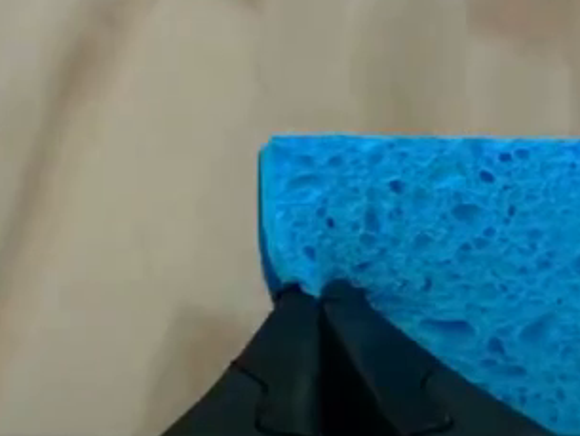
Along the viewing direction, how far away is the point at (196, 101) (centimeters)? The depth is 21.8cm.
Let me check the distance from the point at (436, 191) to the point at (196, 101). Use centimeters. 12.1cm or so.
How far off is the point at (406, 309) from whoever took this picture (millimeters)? It's about 112mm away.
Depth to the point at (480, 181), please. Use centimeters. Close to 12.1cm.
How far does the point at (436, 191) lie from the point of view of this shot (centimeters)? Depth: 12.0cm.
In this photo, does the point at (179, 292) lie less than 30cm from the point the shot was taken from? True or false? True.
